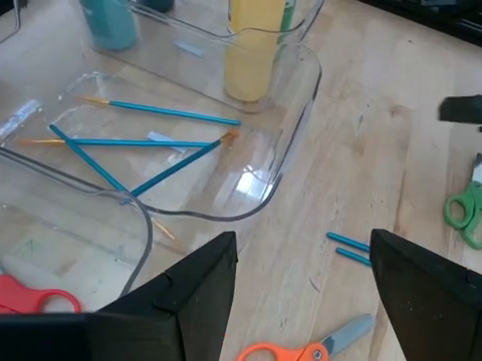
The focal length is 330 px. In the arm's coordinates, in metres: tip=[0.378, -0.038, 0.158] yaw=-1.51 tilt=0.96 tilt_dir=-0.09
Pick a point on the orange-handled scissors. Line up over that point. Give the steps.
Orange-handled scissors: at (365, 324)
Where the gripper would land: (239, 328)
Offset right in the picture ≈ 0.099 m
Offset up in the picture ≈ 0.005 m
Picture right, in the arm's axes = (cos(yaw), sin(yaw)) = (cos(-1.51), sin(-1.51)) = (0.061, -0.998)
Picture up, in the arm's axes = (-sin(yaw), cos(yaw)) = (0.998, 0.061)
Move = offset right · picture right + offset up · picture up = 0.099 · (0.061, -0.998) + 0.005 · (0.998, 0.061) = (0.011, -0.098) m
Target = tip + move = (0.378, -0.038) + (0.011, -0.098) = (0.389, -0.136) m
Length of the move = √(0.011² + (-0.098)²) = 0.099 m
Lined up to begin with (within 0.02 m)? 0.099 ≥ 0.02, so no
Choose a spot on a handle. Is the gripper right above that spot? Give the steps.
Handle: at (14, 299)
Where the gripper would land: (239, 328)
Offset right in the picture ≈ -0.158 m
Offset up in the picture ≈ 0.013 m
Picture right, in the arm's axes = (cos(yaw), sin(yaw)) = (cos(-1.51), sin(-1.51)) = (0.061, -0.998)
Picture up, in the arm's axes = (-sin(yaw), cos(yaw)) = (0.998, 0.061)
Move = offset right · picture right + offset up · picture up = -0.158 · (0.061, -0.998) + 0.013 · (0.998, 0.061) = (0.003, 0.158) m
Target = tip + move = (0.378, -0.038) + (0.003, 0.158) = (0.381, 0.120) m
Length of the move = √(0.003² + 0.158²) = 0.158 m
Lined up (within 0.02 m)? 0.158 ≥ 0.02, so no
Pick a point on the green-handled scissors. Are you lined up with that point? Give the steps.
Green-handled scissors: at (472, 200)
Where the gripper would land: (239, 328)
Offset right in the picture ≈ 0.234 m
Offset up in the picture ≈ 0.128 m
Picture right, in the arm's axes = (cos(yaw), sin(yaw)) = (cos(-1.51), sin(-1.51)) = (0.061, -0.998)
Picture up, in the arm's axes = (-sin(yaw), cos(yaw)) = (0.998, 0.061)
Move = offset right · picture right + offset up · picture up = 0.234 · (0.061, -0.998) + 0.128 · (0.998, 0.061) = (0.142, -0.226) m
Target = tip + move = (0.378, -0.038) + (0.142, -0.226) = (0.520, -0.264) m
Length of the move = √(0.142² + (-0.226)²) = 0.267 m
Lined up (within 0.02 m)? 0.267 ≥ 0.02, so no
